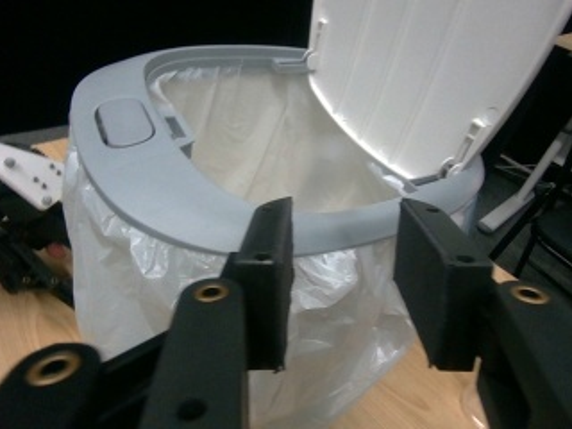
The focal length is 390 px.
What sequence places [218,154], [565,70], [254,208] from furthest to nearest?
[565,70] > [218,154] > [254,208]

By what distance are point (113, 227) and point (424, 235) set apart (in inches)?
4.42

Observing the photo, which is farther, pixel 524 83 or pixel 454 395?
pixel 454 395

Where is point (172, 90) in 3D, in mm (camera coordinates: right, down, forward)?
(-73, -81, 256)

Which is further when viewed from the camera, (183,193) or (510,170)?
(510,170)

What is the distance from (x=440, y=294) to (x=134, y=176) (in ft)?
0.40

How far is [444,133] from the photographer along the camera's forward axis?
0.20 metres

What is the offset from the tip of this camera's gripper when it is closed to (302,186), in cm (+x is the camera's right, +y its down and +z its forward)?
(0.0, -3.1, 22.9)

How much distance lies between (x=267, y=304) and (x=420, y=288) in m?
0.04

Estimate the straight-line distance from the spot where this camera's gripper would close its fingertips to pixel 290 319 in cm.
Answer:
5.1

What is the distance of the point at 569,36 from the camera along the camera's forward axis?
117.5 cm

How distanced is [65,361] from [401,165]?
207mm

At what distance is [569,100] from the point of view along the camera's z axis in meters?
1.57

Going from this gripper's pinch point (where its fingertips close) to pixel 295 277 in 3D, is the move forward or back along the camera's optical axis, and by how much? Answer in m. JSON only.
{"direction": "forward", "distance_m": 0.033}

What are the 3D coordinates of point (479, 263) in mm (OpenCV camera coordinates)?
(37, 9, 71)

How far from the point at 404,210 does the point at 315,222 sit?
5.1 centimetres

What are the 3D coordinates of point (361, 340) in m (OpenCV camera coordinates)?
(0.040, 0.066, 0.200)

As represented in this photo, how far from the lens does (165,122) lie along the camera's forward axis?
188 millimetres

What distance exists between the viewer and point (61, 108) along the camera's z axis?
4.611 ft

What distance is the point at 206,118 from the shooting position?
0.955 ft

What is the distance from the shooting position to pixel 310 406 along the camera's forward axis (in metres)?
0.20

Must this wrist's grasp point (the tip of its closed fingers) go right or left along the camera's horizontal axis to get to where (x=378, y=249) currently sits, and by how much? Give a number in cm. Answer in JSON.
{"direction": "right", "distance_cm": 2.4}

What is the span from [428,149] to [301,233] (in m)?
0.11

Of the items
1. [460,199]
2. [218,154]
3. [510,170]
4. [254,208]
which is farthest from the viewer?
[510,170]

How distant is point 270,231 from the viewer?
86 millimetres

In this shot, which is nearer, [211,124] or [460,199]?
[460,199]

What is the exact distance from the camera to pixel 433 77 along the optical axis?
0.20m
